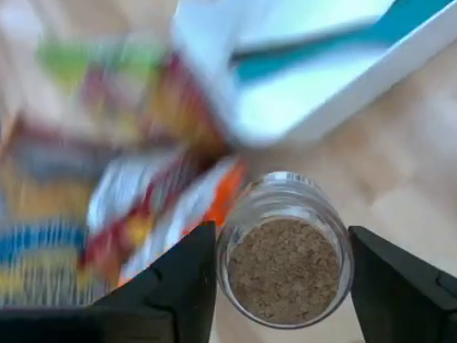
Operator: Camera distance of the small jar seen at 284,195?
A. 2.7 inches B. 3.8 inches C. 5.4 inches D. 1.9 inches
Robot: B
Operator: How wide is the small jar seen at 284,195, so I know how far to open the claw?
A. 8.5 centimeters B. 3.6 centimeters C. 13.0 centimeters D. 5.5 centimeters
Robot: B
